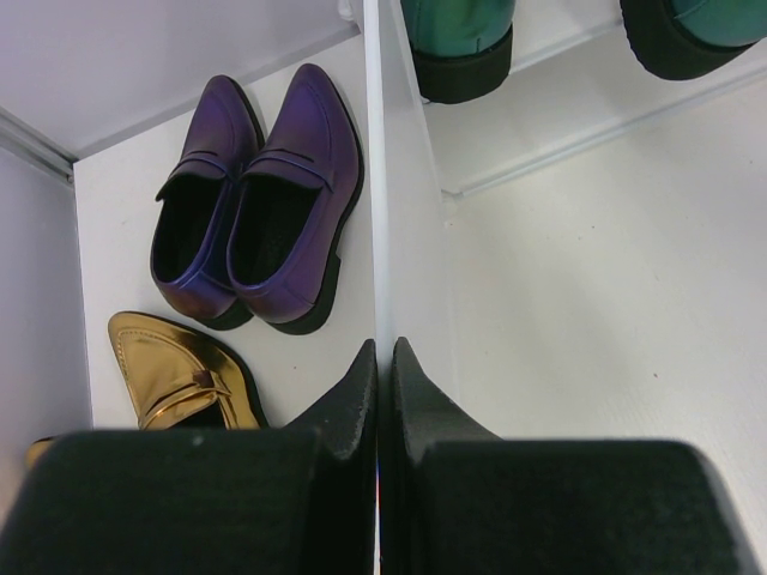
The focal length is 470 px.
**Question:** In the approach direction, what's the distance between the fingertips and the purple shoes at column 289, row 193?
**Answer:** 0.287 meters.

**Question:** Test item: indicate whether the purple shoes at column 289, row 193 is located left or right of the gripper.
**Answer:** Left.

